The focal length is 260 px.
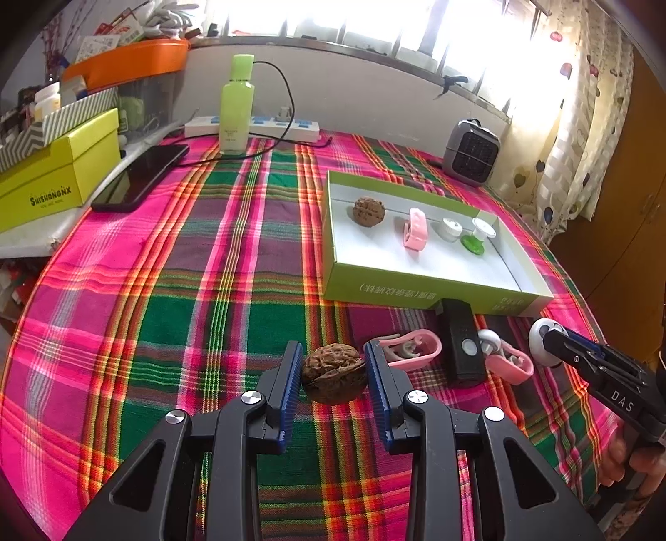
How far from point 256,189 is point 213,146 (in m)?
0.178

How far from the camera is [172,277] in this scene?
0.163 m

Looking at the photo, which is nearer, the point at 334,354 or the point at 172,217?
the point at 334,354

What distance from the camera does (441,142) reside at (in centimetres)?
62.4

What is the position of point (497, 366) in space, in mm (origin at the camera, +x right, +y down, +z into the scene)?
(125, 63, 159)

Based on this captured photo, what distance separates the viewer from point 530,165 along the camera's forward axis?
0.570 meters

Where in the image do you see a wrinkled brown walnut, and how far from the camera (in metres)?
(334, 373), 0.105 metres

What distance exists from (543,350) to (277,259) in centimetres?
23.5

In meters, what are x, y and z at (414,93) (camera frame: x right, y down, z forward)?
(0.214, -0.499, 0.514)

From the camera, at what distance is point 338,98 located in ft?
1.696

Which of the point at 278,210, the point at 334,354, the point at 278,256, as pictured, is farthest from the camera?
the point at 278,210

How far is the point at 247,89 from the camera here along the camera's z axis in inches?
10.39

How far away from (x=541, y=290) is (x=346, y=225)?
8.96 inches

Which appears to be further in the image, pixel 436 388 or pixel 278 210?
pixel 278 210

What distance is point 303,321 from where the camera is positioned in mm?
165

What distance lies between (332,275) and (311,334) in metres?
0.040

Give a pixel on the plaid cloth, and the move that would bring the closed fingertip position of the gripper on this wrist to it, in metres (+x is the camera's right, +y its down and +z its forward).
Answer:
(167, 291), offset (-0.117, -0.028, 0.023)

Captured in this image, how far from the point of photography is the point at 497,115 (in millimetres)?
555

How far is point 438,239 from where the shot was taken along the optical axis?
10.64 inches
